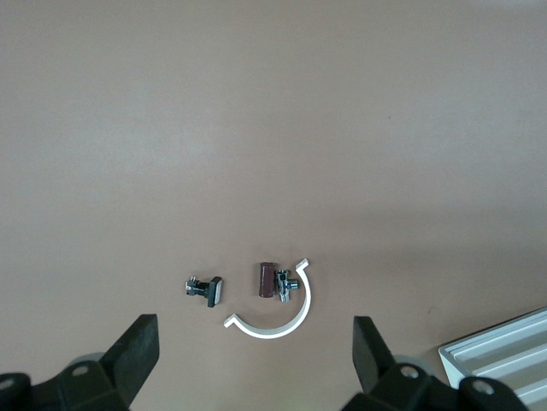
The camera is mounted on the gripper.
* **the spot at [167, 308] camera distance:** 63.4 cm
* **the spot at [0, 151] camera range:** 59.3 cm
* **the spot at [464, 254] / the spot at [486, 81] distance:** 32.4 cm
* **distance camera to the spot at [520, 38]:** 59.6 cm
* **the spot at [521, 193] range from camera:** 62.8 cm
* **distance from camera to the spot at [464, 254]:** 63.8 cm
